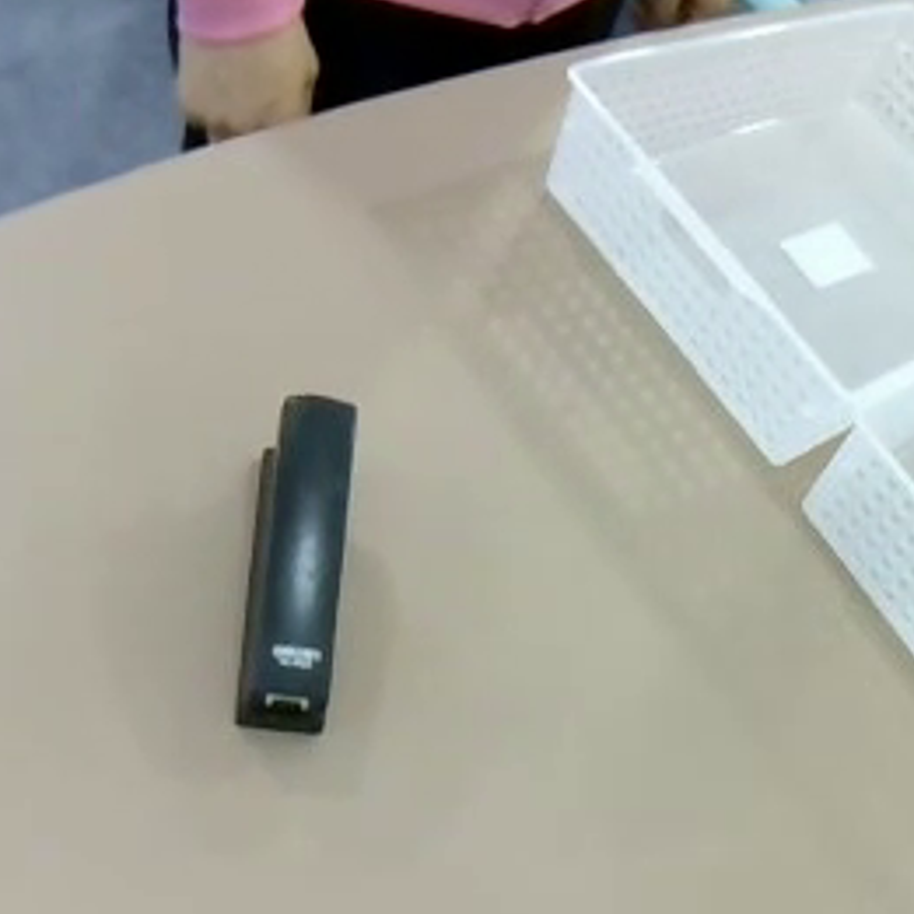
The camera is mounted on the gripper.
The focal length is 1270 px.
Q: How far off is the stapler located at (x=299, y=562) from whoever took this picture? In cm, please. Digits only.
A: 43
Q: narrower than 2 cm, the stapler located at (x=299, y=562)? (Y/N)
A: N
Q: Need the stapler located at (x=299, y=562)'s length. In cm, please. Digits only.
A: 12
